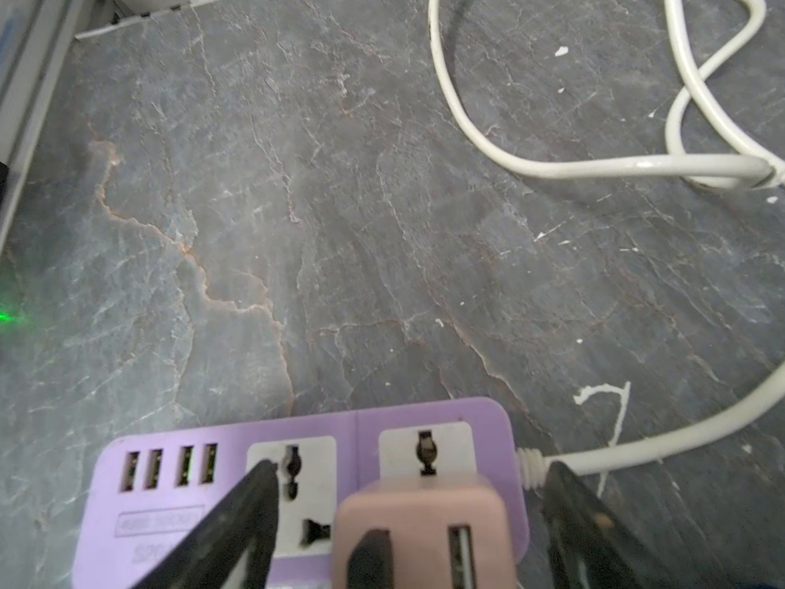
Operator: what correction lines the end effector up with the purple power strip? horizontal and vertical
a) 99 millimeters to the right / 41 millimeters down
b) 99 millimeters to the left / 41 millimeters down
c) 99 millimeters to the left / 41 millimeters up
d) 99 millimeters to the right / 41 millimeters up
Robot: b
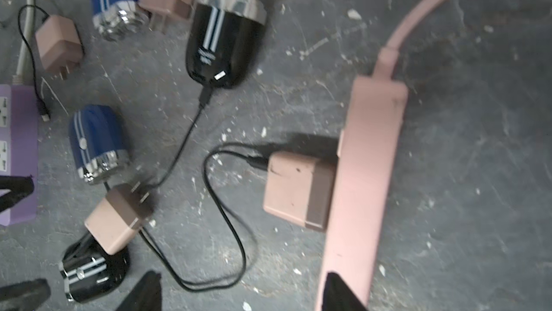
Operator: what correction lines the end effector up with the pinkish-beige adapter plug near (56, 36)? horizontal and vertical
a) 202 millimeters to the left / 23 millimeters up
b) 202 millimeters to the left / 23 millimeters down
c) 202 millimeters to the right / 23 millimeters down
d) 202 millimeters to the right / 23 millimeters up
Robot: a
